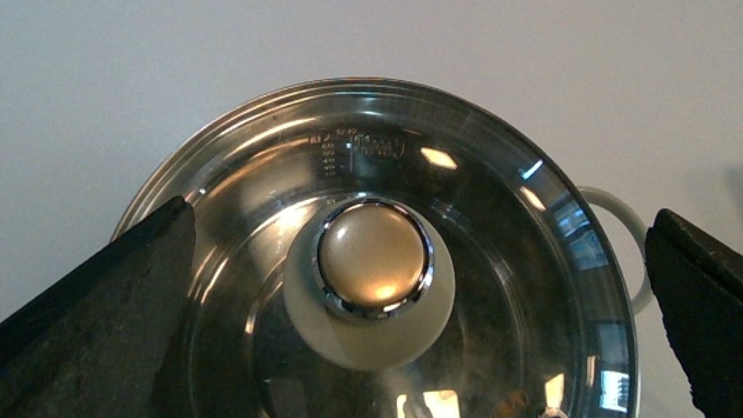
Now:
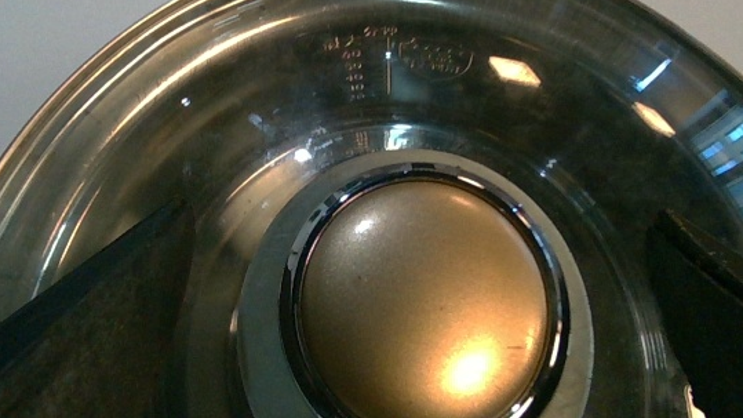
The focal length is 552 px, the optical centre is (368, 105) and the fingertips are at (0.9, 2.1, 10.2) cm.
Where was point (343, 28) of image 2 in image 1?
[323, 130]
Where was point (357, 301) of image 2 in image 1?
[344, 253]
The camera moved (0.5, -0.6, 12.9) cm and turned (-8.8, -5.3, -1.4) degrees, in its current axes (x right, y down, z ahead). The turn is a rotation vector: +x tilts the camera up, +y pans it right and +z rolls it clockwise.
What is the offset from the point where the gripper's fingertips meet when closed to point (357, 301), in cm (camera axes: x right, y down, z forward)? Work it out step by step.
In image 1: (344, 253)
Lens distortion: small
Corrected for the turn = (344, 253) rotated by (8.8, 5.3, 1.4) degrees = (393, 165)
Parallax in y = 165 - 301 = -136 px
Pixels from centre = 165 - 105 = 60 px
Depth = (focal length × move down - pixels from centre × move ahead) / parallax = (552 × (-0.6) - 60 × 12.9) / (-136) = (-331.2 - 774) / (-136) = -1105.2 / (-136) = 8.1 cm
Right of the camera = (x - centre x) × depth / focal length = (357 - 368) × 8.1 / 552 = -0.2 cm
Down from the camera = (y - centre y) × depth / focal length = (301 - 105) × 8.1 / 552 = 2.9 cm
From the fingertips = (right, down, depth) - fingertips = (-0.2, 2.9, 8.1) - (0.9, 2.1, 10.2) = (-1.1, 0.8, -2.1) cm
Is that point where the fingertips would close? yes
